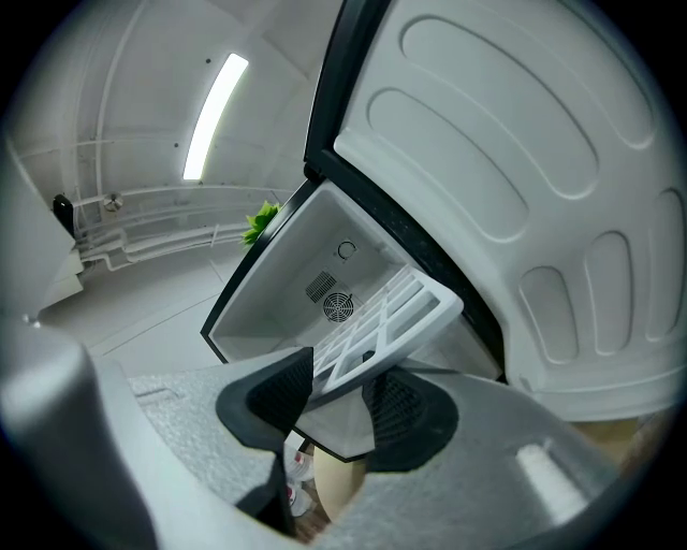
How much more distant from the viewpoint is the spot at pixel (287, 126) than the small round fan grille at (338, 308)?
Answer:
about 1758 millimeters
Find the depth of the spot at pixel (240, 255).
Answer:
about 2663 millimeters
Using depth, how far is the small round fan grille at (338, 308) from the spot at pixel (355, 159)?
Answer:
about 366 millimeters
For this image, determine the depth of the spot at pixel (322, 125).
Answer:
about 117 millimeters
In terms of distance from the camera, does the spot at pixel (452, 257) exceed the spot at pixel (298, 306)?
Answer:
no
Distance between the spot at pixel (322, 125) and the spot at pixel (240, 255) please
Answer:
about 3146 millimeters
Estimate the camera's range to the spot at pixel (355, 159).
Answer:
about 120 millimeters
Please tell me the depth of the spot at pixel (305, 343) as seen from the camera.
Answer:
about 460 millimeters
